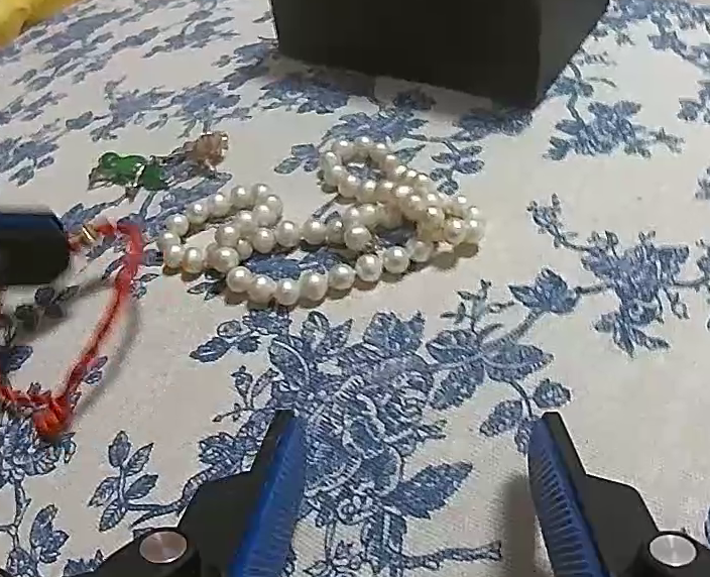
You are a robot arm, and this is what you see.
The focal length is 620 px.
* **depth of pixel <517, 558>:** 11.7 centimetres
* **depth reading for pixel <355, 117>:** 23.8 centimetres
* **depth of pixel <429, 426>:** 14.2 centimetres
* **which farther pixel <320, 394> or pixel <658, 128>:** pixel <658, 128>
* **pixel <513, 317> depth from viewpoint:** 16.0 centimetres
